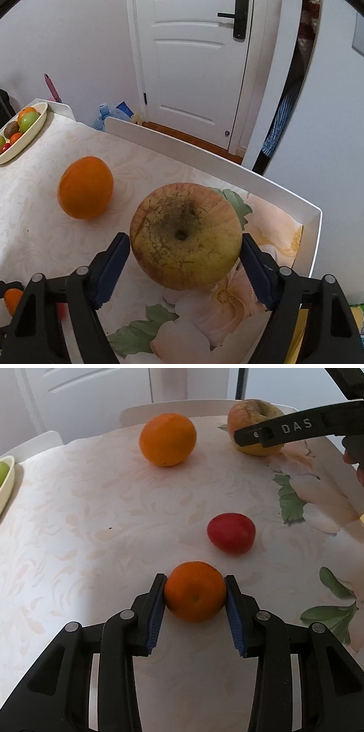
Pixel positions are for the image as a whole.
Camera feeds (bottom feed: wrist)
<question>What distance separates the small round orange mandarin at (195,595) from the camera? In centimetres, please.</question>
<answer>Around 9.3 cm.</answer>
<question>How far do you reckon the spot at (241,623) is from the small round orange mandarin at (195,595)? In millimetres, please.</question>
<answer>That's roughly 29 mm.</answer>
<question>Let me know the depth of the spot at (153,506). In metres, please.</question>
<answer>0.162 m.</answer>
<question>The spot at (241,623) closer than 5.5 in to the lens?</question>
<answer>yes</answer>
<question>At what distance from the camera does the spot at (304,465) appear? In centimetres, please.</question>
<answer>Estimated at 18.0 cm.</answer>
